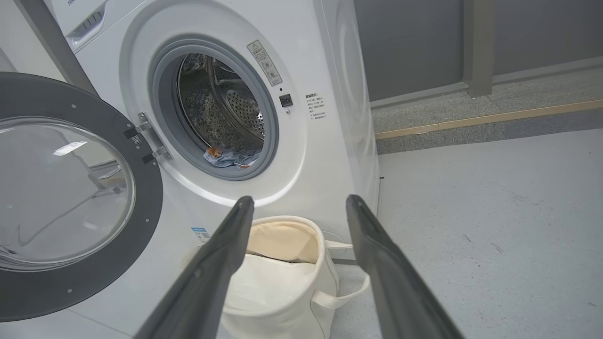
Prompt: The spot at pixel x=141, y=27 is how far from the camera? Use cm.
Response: 46.2 centimetres

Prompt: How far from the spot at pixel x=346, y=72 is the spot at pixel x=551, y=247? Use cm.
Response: 61.9 centimetres

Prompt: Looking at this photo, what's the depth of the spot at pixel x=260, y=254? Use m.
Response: 0.638 metres

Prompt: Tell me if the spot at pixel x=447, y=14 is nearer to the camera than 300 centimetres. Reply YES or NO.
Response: YES

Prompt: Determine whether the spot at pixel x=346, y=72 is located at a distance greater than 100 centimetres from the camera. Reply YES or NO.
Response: NO

